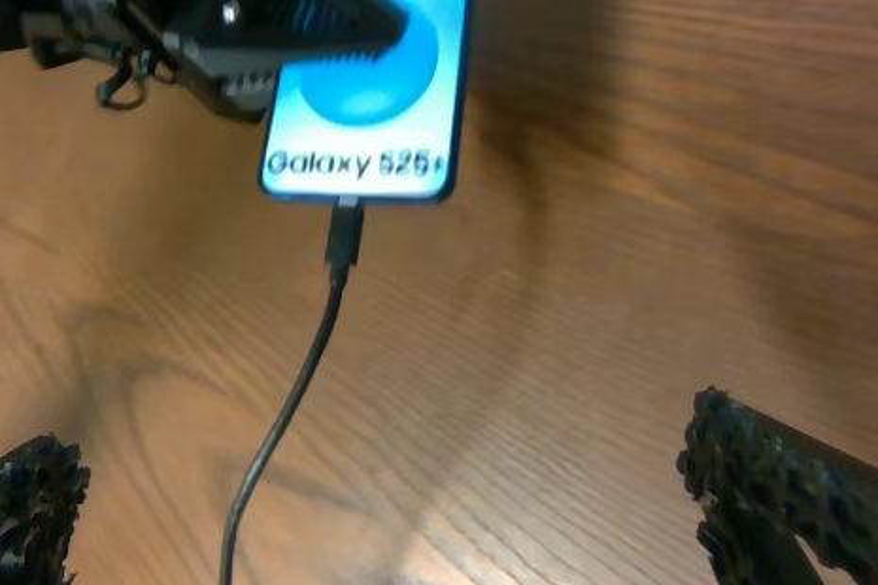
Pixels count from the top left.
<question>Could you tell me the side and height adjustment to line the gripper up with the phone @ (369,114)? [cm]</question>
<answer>Right: 0.3 cm, then up: 2.1 cm.</answer>
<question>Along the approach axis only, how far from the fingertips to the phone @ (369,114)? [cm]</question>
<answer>15.6 cm.</answer>
